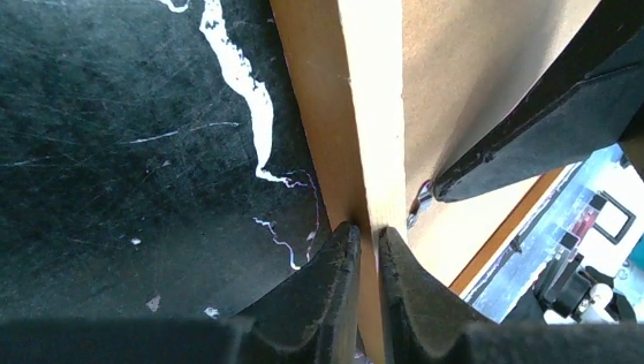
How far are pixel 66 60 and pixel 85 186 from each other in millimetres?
24

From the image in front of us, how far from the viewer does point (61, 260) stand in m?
0.095

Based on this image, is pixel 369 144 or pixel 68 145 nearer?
pixel 68 145

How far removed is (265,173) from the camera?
0.406 feet

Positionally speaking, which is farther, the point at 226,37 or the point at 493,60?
the point at 493,60

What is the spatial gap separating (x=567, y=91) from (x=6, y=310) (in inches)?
5.90

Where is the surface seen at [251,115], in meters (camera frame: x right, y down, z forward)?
(-0.015, -0.014, 0.109)

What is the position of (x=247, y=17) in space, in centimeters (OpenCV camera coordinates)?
(-1.4, -3.0, 9.3)

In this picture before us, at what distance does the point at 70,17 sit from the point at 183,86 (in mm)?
23

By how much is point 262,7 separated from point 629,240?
2.513m

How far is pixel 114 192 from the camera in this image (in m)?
0.094

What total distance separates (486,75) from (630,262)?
8.538 feet

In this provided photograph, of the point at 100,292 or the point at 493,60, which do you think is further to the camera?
the point at 493,60

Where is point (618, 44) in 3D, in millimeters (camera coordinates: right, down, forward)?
(86, -40, 135)

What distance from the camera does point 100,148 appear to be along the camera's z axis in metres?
0.087

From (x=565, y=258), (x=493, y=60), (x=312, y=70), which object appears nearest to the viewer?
(x=312, y=70)

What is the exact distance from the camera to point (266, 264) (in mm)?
149

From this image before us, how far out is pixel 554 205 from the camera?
1.800ft

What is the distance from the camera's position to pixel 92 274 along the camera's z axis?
102 mm

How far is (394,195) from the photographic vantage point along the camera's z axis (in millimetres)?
136

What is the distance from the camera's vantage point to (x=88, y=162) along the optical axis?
87mm

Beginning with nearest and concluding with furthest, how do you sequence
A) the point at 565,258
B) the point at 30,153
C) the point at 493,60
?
the point at 30,153, the point at 493,60, the point at 565,258
